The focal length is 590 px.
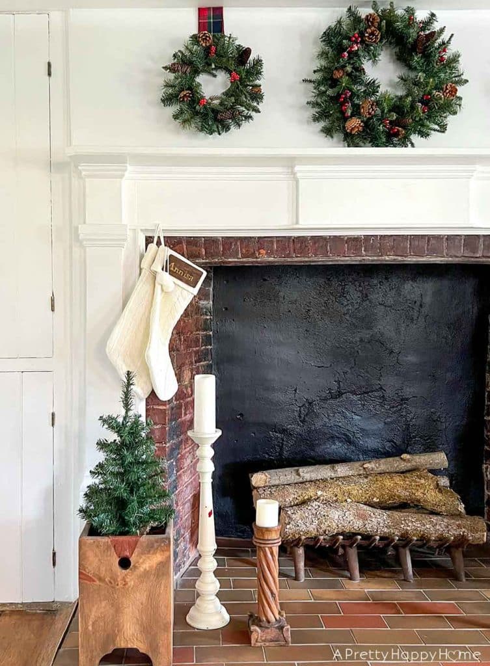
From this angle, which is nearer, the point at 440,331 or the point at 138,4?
the point at 138,4

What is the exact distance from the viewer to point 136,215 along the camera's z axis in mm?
2355

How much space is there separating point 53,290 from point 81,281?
126mm

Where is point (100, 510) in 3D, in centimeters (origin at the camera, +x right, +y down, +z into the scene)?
(-48, 59, 196)

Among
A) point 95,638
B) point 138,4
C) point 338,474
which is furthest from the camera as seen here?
point 338,474

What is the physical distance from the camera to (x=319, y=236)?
240 centimetres

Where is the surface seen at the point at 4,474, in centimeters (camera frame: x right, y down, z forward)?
(-98, 58, 241)

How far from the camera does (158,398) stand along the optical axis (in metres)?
2.39

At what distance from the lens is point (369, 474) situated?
2.75 metres

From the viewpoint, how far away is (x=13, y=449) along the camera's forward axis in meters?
2.41

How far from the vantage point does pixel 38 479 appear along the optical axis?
2414 mm

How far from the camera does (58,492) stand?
2.42 m

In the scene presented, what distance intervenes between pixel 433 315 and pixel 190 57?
1.60 metres

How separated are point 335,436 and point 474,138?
1.47 m

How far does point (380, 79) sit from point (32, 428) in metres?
1.99

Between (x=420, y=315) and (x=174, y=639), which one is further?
(x=420, y=315)

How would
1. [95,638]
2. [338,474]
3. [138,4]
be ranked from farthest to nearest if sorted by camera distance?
[338,474] > [138,4] > [95,638]

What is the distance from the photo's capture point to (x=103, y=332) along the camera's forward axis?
7.75 feet

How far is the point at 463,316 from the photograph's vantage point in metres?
2.85

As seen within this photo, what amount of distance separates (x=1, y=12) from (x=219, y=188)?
1129 millimetres

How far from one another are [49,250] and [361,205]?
127 cm

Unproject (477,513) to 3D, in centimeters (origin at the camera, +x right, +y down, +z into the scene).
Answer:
(114, 89, 290)
